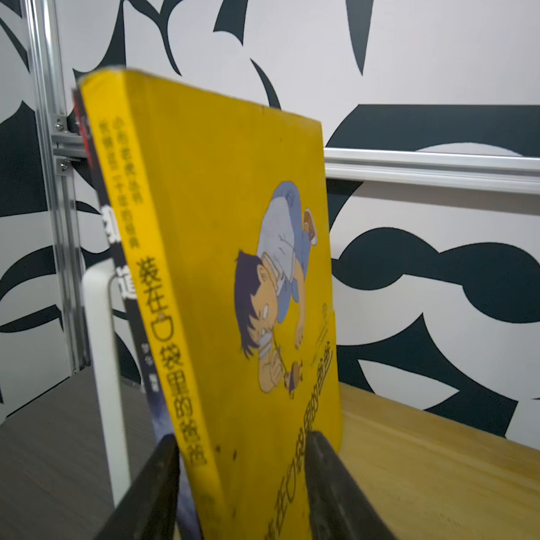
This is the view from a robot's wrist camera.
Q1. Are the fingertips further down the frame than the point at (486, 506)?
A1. no

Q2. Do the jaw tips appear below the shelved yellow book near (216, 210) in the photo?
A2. yes

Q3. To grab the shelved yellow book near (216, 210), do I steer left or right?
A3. left

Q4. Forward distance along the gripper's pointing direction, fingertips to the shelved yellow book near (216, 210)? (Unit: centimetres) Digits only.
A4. 2.1

